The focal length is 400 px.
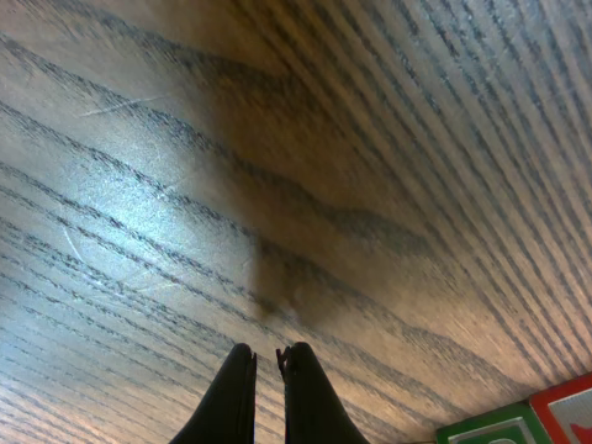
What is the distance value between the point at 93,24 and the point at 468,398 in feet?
0.45

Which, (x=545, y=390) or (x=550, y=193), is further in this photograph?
(x=545, y=390)

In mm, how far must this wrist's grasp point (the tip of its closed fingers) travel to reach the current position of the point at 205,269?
26

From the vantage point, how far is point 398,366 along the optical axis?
11.5 centimetres

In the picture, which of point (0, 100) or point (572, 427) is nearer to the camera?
point (0, 100)

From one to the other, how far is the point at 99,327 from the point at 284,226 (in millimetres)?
58

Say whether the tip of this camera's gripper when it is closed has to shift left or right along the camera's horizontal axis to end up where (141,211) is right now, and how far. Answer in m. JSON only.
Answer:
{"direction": "left", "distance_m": 0.025}

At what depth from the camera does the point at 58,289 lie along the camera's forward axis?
95mm

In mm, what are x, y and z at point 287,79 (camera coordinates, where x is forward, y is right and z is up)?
(73, -2, 26)

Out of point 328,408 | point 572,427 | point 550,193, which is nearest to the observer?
point 328,408

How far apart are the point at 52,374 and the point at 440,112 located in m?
0.12

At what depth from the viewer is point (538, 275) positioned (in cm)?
10.0

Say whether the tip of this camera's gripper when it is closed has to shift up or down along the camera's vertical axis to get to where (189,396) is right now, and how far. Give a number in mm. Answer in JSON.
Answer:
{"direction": "down", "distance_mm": 19}

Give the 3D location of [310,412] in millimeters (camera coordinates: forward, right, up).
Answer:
(65, 2, -31)

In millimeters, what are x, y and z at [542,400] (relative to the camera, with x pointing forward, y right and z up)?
(121, 71, -52)

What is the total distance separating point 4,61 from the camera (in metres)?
0.07

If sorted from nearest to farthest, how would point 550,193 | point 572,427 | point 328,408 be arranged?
1. point 328,408
2. point 550,193
3. point 572,427

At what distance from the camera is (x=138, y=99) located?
0.07 metres

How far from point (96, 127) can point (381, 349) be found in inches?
3.51

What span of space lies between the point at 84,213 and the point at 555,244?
0.11 m

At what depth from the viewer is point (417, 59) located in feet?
0.24

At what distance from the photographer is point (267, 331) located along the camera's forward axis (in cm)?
10.5

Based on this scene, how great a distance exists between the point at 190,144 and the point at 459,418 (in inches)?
4.60

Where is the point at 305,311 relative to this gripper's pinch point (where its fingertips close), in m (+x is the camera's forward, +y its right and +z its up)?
(0.007, 0.011, 0.011)

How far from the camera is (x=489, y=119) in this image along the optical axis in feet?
0.26

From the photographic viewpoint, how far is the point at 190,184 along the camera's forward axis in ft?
0.27
